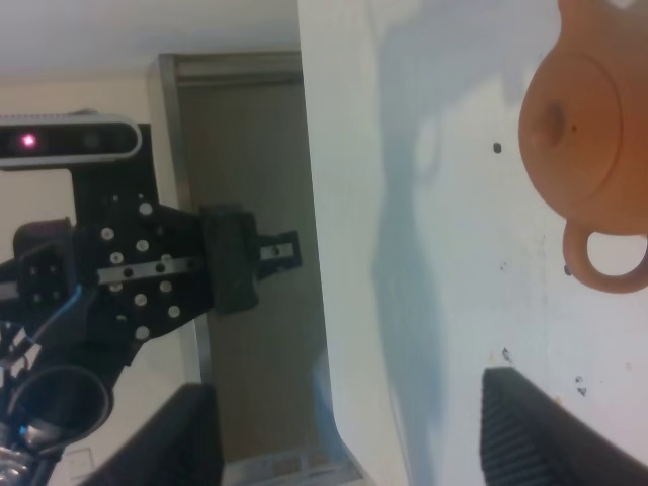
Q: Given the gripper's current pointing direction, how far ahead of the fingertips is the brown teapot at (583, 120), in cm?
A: 14.5 cm
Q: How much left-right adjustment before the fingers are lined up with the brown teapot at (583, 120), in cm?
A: right: 9.9 cm
